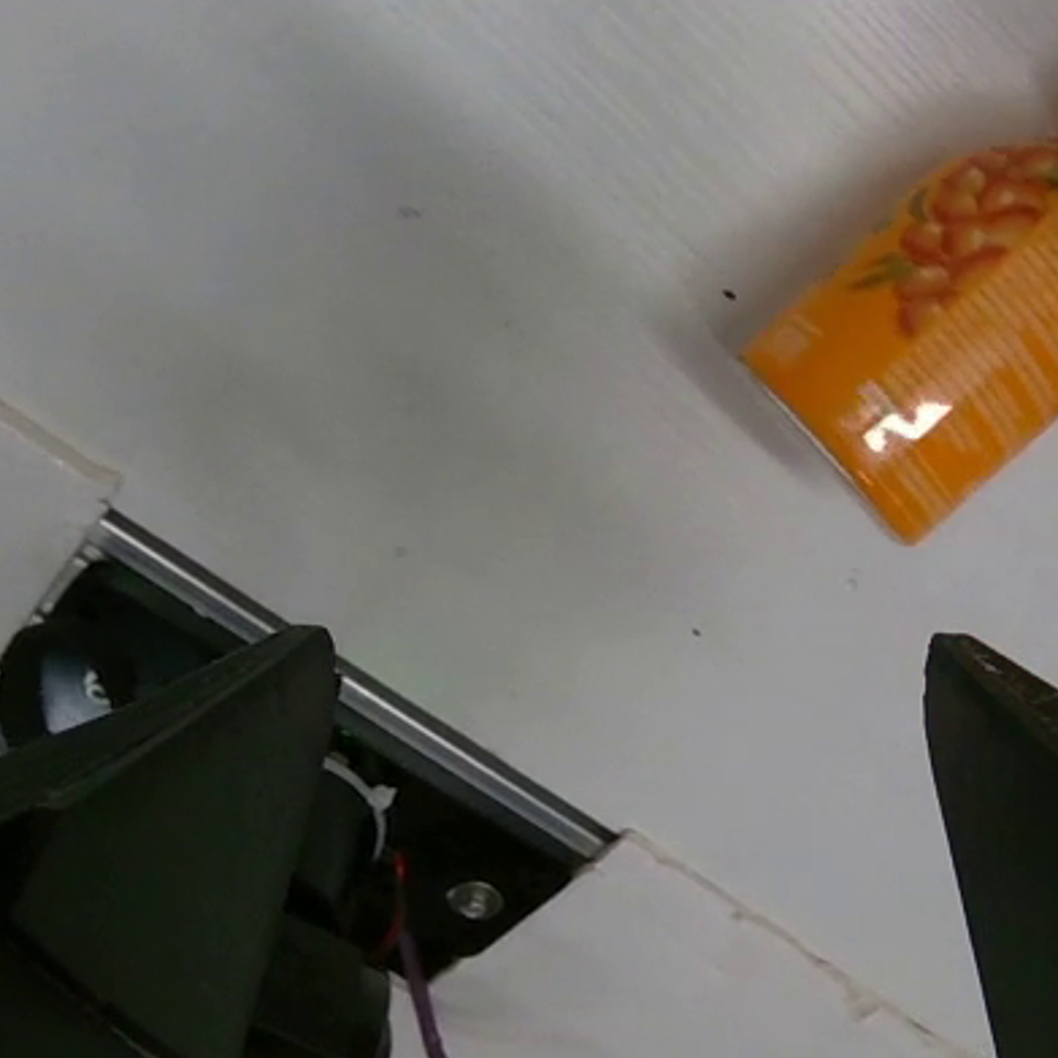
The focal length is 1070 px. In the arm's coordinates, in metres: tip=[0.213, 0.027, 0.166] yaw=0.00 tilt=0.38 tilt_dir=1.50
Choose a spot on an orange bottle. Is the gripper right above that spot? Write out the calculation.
Orange bottle: at (1002, 282)
Where the gripper would land: (630, 309)
Gap right in the picture ≈ 0.081 m
Gap up in the picture ≈ 0.023 m
Picture right, in the arm's axes = (cos(yaw), sin(yaw)) = (cos(0.00), sin(0.00)) = (1.000, 0.000)
Picture up, in the arm's axes = (-sin(yaw), cos(yaw)) = (0.000, 1.000)
Move = gap right × picture right + gap up × picture up = 0.081 × (1.000, 0.000) + 0.023 × (0.000, 1.000) = (0.081, 0.023) m
Target = tip + move = (0.213, 0.027) + (0.081, 0.023) = (0.294, 0.050) m
Length of the move = √(0.081² + 0.023²) = 0.084 m
Lined up (within 0.02 m)? 0.084 ≥ 0.02, so no
